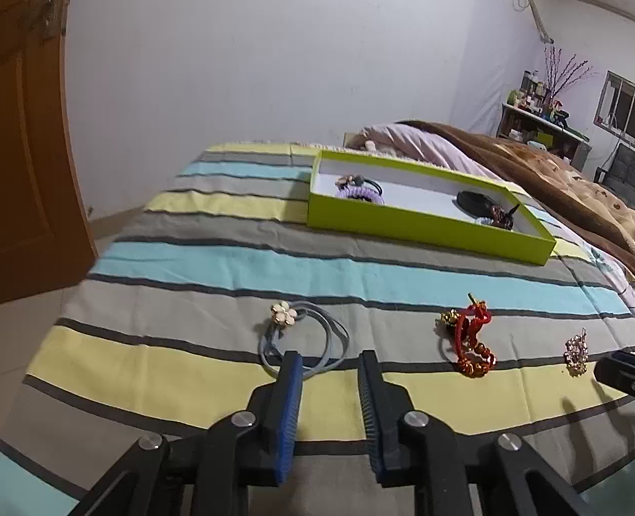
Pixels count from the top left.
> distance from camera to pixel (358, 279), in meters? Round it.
0.24
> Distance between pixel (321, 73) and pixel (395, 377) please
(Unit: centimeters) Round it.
141
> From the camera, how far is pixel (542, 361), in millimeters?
181
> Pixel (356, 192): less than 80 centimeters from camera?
yes
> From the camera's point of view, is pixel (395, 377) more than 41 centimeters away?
no
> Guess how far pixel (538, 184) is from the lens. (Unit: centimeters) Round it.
65
